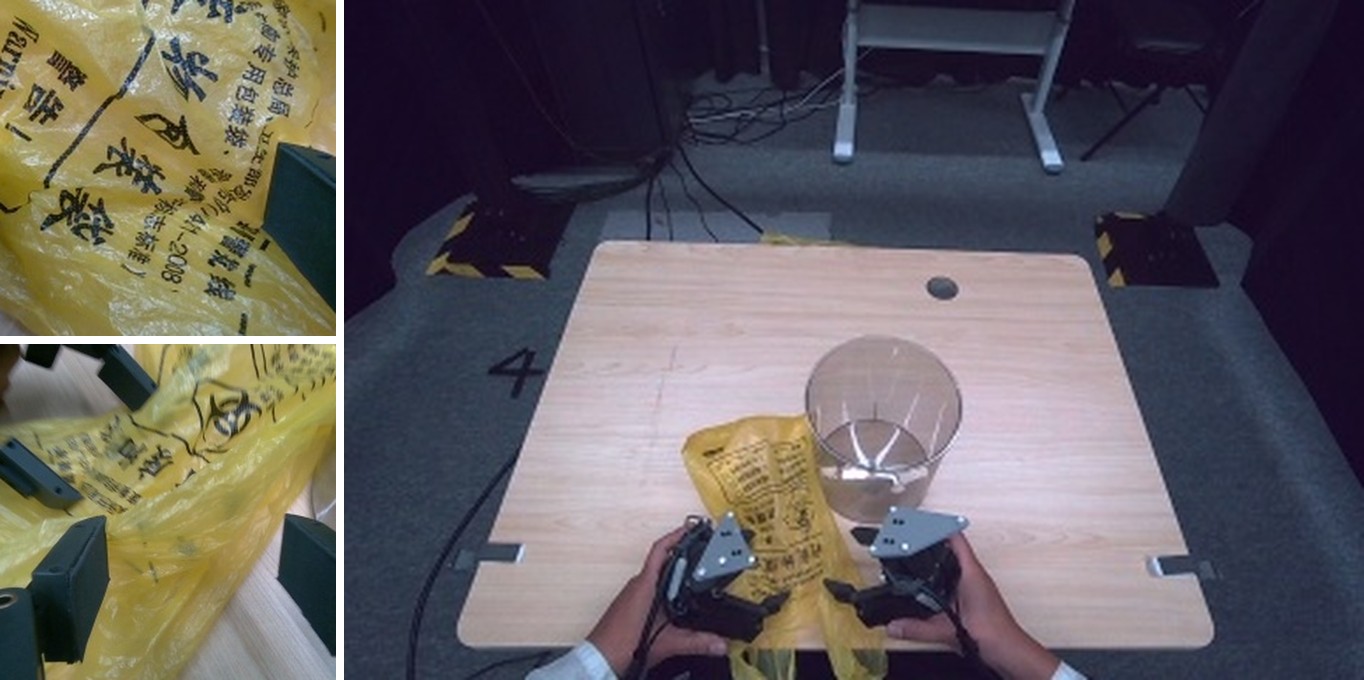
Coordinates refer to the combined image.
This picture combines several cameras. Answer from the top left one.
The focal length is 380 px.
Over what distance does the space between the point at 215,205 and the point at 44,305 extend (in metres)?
0.06

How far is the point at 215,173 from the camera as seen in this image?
116 millimetres

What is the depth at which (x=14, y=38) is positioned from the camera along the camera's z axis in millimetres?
98

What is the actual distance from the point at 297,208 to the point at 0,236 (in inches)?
2.97

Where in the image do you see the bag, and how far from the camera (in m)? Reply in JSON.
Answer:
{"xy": [101, 127], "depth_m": 0.104}

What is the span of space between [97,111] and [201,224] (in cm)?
4.3

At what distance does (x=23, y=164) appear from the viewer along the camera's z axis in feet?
0.32

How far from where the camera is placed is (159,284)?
10.2cm

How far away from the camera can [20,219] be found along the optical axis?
0.323ft

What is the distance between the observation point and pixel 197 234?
4.33 inches

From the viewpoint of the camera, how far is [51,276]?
0.10m

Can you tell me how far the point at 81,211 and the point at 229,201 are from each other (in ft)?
0.14

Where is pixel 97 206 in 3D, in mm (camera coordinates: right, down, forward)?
(-19, 11, 103)

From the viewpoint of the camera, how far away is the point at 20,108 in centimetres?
10.0

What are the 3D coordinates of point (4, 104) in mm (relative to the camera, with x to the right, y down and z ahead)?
(-45, -18, 99)
